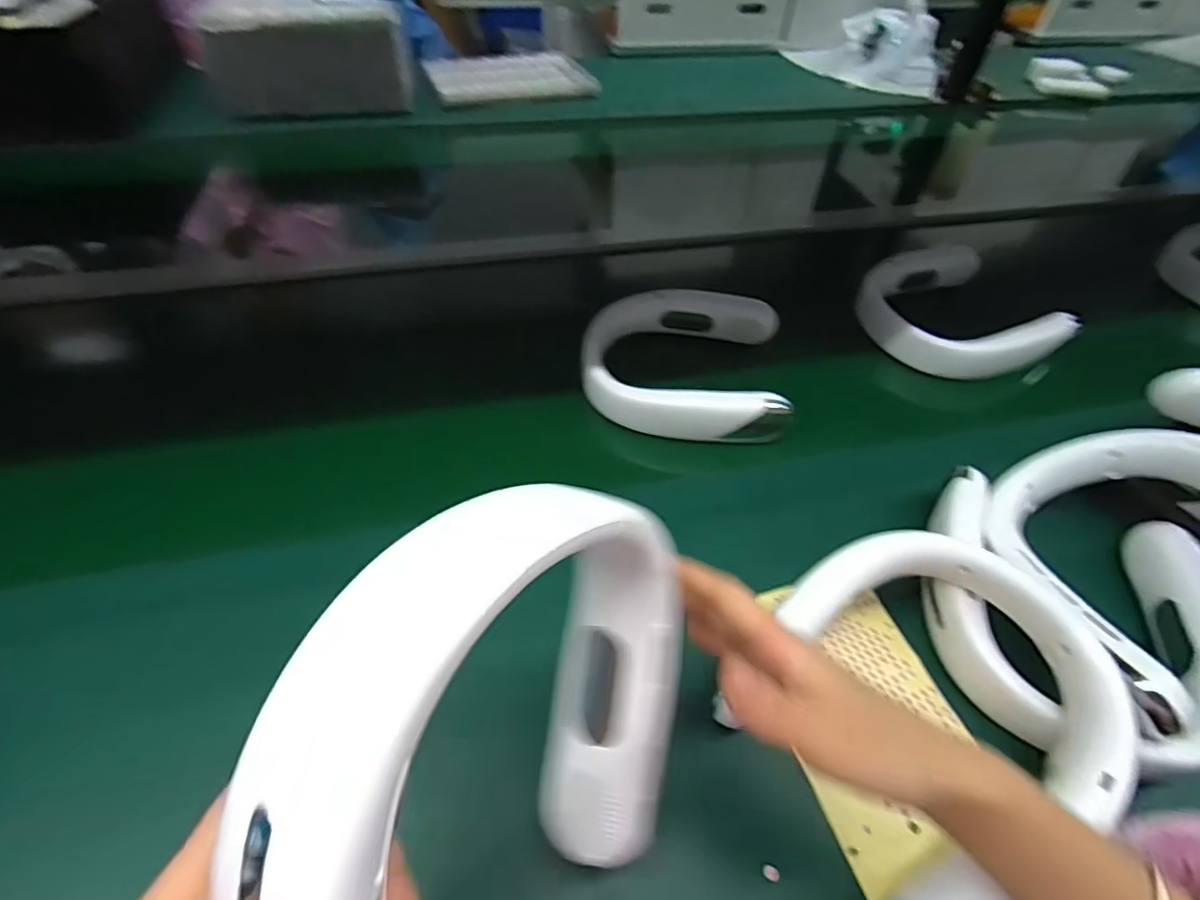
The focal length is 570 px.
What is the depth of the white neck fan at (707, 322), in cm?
58.3
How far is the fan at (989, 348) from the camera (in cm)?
66.2
